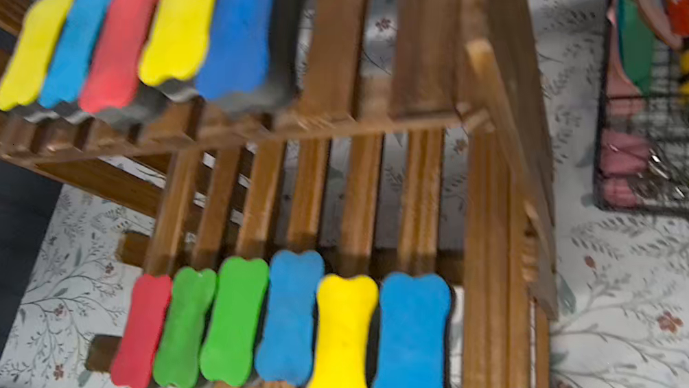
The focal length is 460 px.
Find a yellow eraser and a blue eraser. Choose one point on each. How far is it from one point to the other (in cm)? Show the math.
Yellow eraser: at (173, 58), depth ≈ 20.1 cm
Blue eraser: at (415, 299), depth ≈ 24.8 cm
Gap across the image ≈ 15.5 cm
Depth gap = 24.8 - 20.1 = 4.7 cm
Total distance = sqrt(gap across the image^2 + depth gap^2) = sqrt(15.5^2 + 4.7^2) = 16.2 cm
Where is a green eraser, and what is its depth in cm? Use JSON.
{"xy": [241, 281], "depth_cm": 29.8}
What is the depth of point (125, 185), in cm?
35.3
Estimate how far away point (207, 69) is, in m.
0.188
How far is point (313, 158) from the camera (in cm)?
33.2
